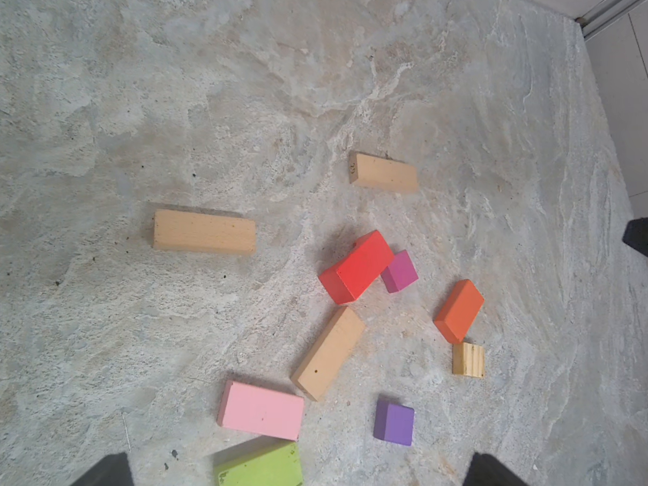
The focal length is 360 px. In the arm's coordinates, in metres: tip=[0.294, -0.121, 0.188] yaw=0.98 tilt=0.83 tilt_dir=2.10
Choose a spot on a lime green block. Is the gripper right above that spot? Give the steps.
Lime green block: at (257, 478)
Going straight down, the gripper lands at: (183, 411)
Offset right in the image ≈ 0.051 m
Offset up in the image ≈ -0.042 m
Image right, in the arm's axes = (cos(yaw), sin(yaw)) = (cos(0.98), sin(0.98)) = (0.557, 0.830)
Image up, in the arm's axes = (-sin(yaw), cos(yaw)) = (-0.830, 0.557)
Move = offset right · image right + offset up · image up = 0.051 · (0.557, 0.830) + (-0.042) · (-0.830, 0.557) = (0.063, 0.019) m
Goal = tip + move = (0.294, -0.121) + (0.063, 0.019) = (0.357, -0.102) m
Distance to move = √(0.063² + 0.019²) = 0.066 m
Lined up (within 0.02 m)? 0.066 ≥ 0.02, so no
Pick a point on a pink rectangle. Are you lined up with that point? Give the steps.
Pink rectangle: at (264, 411)
Going straight down, the gripper lands at: (183, 411)
Offset right in the image ≈ 0.054 m
Offset up in the image ≈ -0.001 m
Image right, in the arm's axes = (cos(yaw), sin(yaw)) = (cos(0.98), sin(0.98)) = (0.557, 0.830)
Image up, in the arm's axes = (-sin(yaw), cos(yaw)) = (-0.830, 0.557)
Move = offset right · image right + offset up · image up = 0.054 · (0.557, 0.830) + (-0.001) · (-0.830, 0.557) = (0.031, 0.044) m
Goal = tip + move = (0.294, -0.121) + (0.031, 0.044) = (0.325, -0.077) m
Distance to move = √(0.031² + 0.044²) = 0.054 m
Lined up (within 0.02 m)? 0.054 ≥ 0.02, so no
